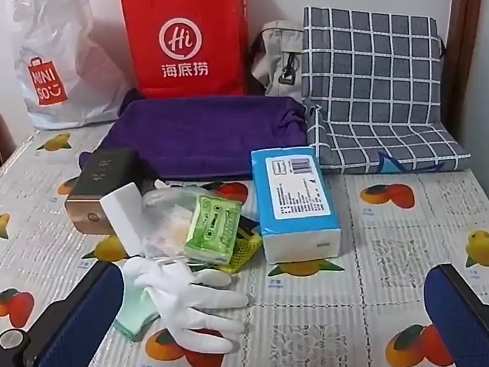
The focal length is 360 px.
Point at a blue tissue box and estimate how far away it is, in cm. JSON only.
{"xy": [300, 227], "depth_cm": 38.1}
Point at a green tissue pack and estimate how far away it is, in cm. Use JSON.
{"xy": [214, 224], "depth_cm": 38.3}
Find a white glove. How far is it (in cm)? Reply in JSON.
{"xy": [172, 289], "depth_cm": 33.2}
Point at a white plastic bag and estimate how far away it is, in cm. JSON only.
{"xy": [70, 81], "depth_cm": 58.5}
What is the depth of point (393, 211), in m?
0.475
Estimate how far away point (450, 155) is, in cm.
53.0
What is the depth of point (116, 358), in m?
0.302
